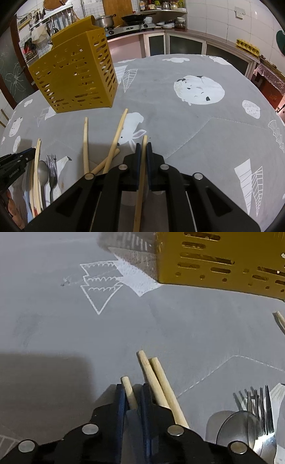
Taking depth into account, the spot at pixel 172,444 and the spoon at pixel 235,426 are 6.7 centimeters apart.
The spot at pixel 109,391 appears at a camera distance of 12.4 centimeters.
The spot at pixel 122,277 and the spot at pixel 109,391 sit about 10.1 centimeters from each other.
